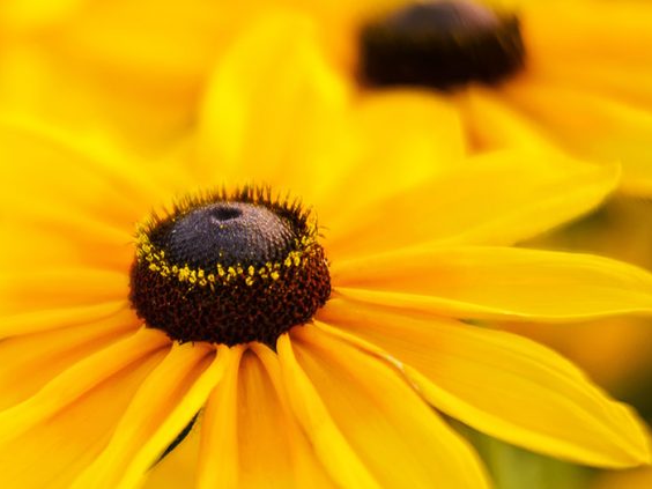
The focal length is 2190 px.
Can you measure pixel <313, 332> to the yellow petal at <510, 286>? Measure in centimeters.
The distance is about 1.8 centimetres.
Q: distance between the flower disc florets at <229, 268> and pixel <177, 75>? Measure in centimeters.
About 7.2 centimetres apart.
Does the flower disc florets at <229, 268> appear closer to the camera than pixel <177, 75> in this picture?
yes
Could you tell me how far apart pixel <313, 148> and pixel <169, 71> really are? Measure in centimeters.
Somewhere around 4.8 centimetres.
Which is closer to the camera if you compare pixel <169, 71> and pixel <313, 148>?
It looks like pixel <313, 148> is nearer.
